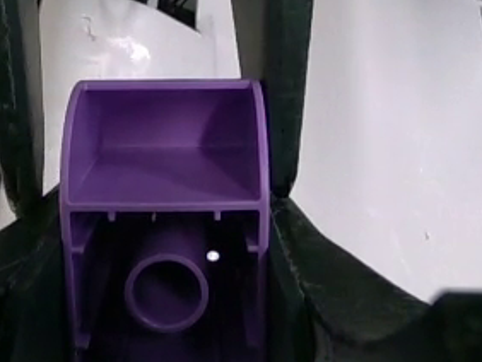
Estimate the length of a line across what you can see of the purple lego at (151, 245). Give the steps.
Physical span ≈ 3.3 cm
Endpoints: (66, 246), (267, 244)
Span in pixels = √((267 − 66)² + (246 − 244)²) = 201 px
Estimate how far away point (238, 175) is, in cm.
12.0
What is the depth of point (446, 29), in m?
0.75
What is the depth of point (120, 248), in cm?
9.8
